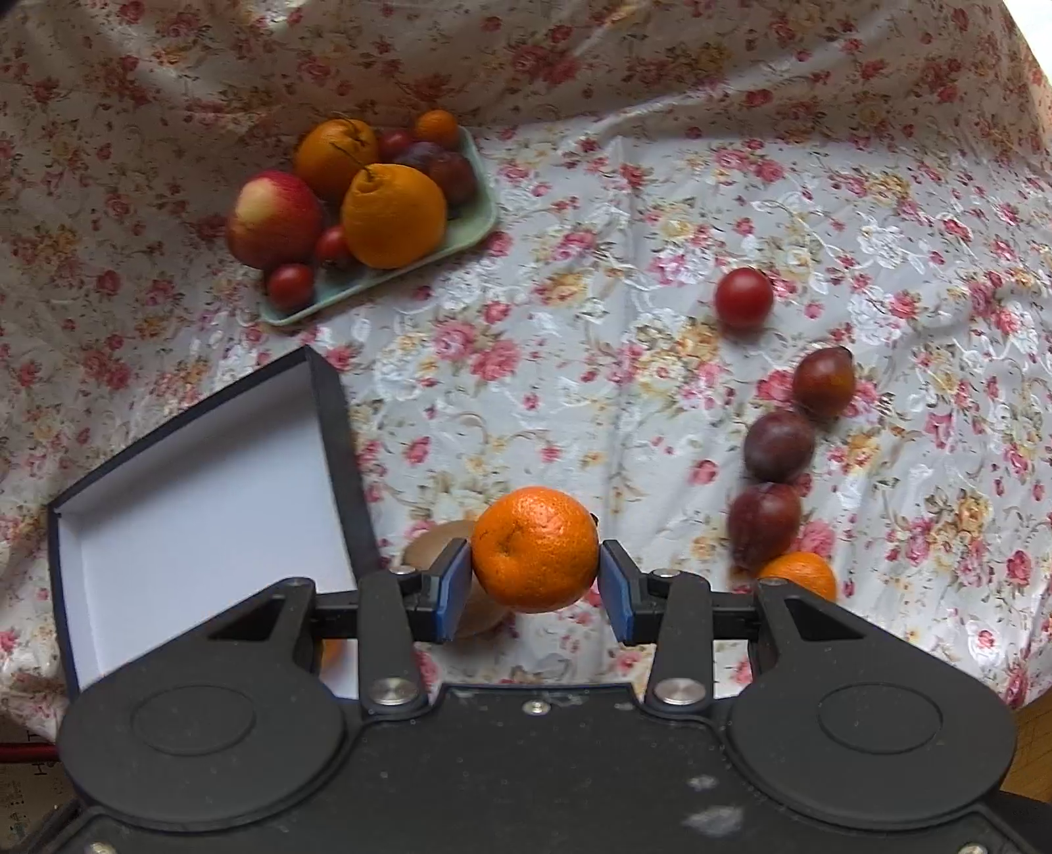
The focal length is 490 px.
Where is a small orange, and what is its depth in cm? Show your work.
Location: (534, 540)
Edge pixels: (471, 549), (597, 549)
Span in the image = 597 − 471 = 126 px
Physical span ≈ 3.3 cm
Depth = focal length × physical span / span in the image = 490 × 3.3 / 126 = 12.8 cm
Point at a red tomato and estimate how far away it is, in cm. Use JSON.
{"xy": [743, 301], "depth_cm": 23.4}
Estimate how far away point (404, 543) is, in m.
0.243
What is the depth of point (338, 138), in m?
0.279
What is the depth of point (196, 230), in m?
0.316
